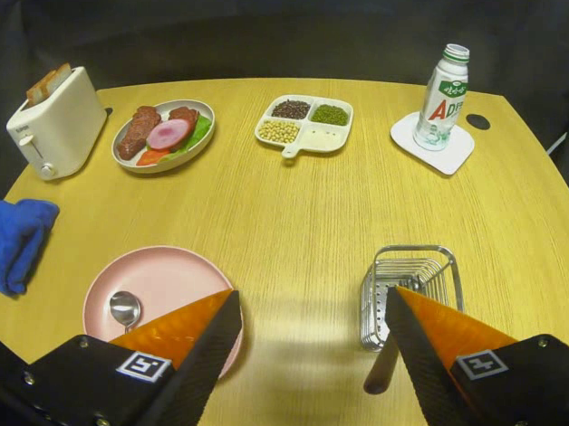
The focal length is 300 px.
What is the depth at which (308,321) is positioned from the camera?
0.300 metres

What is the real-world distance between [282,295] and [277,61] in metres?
0.601

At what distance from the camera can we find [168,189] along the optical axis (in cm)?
43.9

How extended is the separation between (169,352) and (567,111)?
99.1cm

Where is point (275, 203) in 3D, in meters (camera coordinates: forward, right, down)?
(0.408, -0.012, -0.014)

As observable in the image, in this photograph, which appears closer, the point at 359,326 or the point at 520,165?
the point at 359,326

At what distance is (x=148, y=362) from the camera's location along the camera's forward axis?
2.93 inches

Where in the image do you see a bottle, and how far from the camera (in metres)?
(444,96), 0.354 metres

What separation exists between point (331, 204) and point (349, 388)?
267 mm

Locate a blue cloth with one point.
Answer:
(10, 241)

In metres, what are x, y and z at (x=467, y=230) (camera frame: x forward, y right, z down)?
(0.344, 0.241, 0.033)

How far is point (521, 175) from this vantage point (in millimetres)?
390

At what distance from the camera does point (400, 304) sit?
0.133 metres

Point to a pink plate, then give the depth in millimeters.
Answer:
(166, 273), 332 millimeters

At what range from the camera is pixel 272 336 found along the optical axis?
0.292m

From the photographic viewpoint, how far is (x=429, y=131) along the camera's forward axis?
420 millimetres

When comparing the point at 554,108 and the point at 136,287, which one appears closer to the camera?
the point at 136,287

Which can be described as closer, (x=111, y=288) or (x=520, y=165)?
(x=111, y=288)

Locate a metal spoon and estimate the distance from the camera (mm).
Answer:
[125,308], 297 mm

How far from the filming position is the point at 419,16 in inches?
17.32

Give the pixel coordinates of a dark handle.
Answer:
(381, 374)

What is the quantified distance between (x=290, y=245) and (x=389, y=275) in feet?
0.411

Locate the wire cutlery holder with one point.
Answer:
(412, 269)
